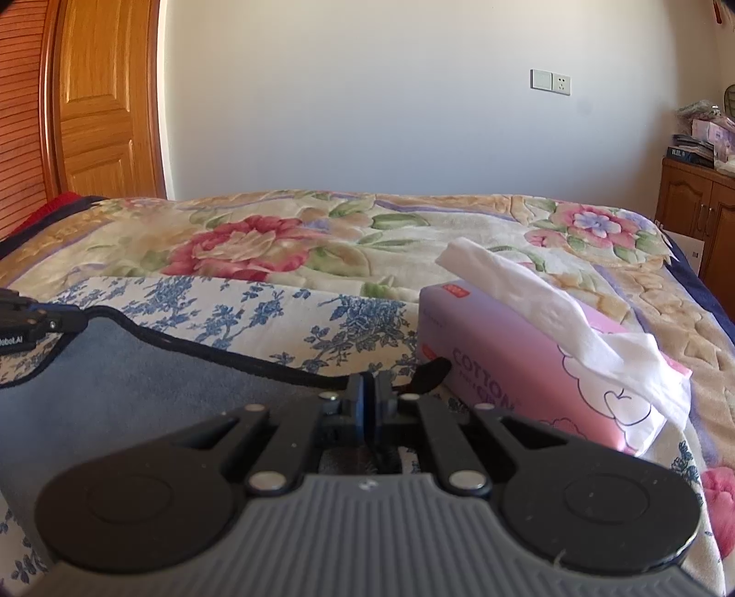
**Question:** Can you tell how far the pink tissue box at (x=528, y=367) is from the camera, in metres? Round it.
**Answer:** 0.14 m

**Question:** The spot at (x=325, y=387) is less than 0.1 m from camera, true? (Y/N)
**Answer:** N

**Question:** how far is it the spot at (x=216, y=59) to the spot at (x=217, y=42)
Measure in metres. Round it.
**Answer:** 0.10 m

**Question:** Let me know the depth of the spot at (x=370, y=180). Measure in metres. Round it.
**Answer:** 1.43 m

